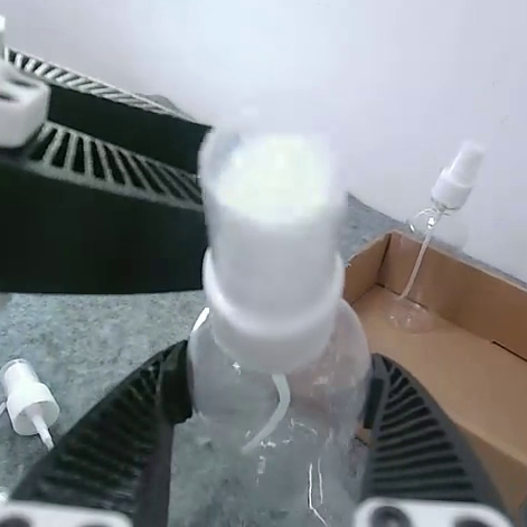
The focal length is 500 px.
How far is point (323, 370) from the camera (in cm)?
10.6
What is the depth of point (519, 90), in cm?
41.5
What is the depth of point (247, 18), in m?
0.56
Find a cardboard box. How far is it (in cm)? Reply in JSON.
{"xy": [502, 358], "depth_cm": 36.0}
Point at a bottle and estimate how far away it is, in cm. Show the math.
Pixel: (435, 225)
Edge pixels: (410, 230), (466, 242)
Span in the image = √((466 − 410)² + (242 − 230)²) = 57 px
Actual span ≈ 3.9 cm
Distance from the camera = focal length × actual span / span in the image = 500 × 3.9 / 57 = 34.2 cm
